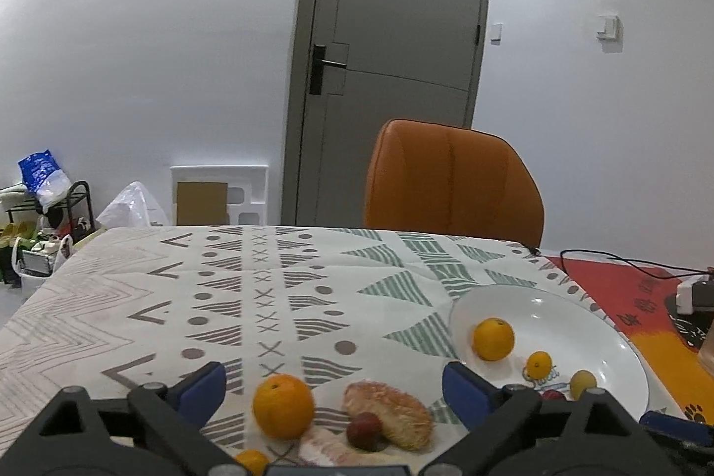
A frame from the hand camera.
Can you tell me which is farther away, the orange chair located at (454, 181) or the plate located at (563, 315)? Ranking the orange chair located at (454, 181) and the plate located at (563, 315) by depth, the farther comes out as the orange chair.
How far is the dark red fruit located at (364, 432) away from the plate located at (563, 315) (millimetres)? The distance separating the dark red fruit located at (364, 432) and the plate located at (563, 315) is roughly 261 millimetres.
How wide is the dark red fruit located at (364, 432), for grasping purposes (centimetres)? The real width of the dark red fruit located at (364, 432) is roughly 2.4 centimetres.
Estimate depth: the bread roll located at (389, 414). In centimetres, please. The distance from the camera to the bread roll located at (389, 414) is 23.7 centimetres.
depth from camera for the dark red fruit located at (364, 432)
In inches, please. In camera coordinates, the dark red fruit located at (364, 432) has a depth of 8.5 inches.
